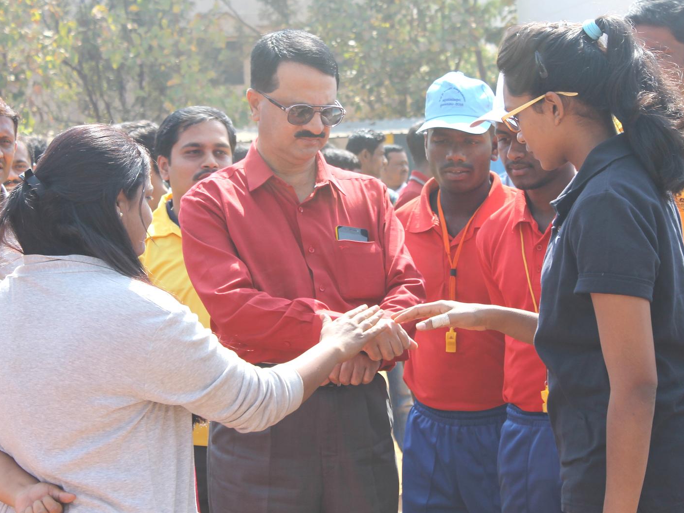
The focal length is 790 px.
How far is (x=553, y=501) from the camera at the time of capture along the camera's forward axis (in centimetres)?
277

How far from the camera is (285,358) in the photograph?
291cm

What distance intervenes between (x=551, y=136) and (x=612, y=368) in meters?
0.67

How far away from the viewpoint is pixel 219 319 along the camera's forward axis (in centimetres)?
280

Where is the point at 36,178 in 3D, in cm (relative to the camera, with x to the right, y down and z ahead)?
(-80, -20, 206)

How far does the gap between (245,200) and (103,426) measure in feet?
4.09

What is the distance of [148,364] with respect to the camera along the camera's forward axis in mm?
1946

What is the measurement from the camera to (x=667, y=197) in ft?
6.85

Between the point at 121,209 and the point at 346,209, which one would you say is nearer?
the point at 121,209

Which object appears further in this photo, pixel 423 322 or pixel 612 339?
pixel 423 322

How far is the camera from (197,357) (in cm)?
200

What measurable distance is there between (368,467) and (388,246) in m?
0.84

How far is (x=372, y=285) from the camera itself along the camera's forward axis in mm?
3035

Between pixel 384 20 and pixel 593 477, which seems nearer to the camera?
pixel 593 477

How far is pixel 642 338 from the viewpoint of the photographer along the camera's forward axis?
6.21ft

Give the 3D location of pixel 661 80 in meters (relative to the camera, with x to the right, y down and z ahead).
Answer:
(0.85, -0.47, 2.12)

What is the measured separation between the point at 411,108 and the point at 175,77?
4.94 m

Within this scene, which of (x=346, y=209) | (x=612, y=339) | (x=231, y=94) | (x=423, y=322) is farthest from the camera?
(x=231, y=94)

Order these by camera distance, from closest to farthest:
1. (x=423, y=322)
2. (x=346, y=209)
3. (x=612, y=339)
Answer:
1. (x=612, y=339)
2. (x=423, y=322)
3. (x=346, y=209)

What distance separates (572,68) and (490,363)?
59.6 inches

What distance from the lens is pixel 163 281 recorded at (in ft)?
12.7

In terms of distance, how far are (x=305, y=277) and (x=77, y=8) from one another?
13490 millimetres

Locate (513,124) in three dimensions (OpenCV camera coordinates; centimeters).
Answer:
(51, -39, 235)
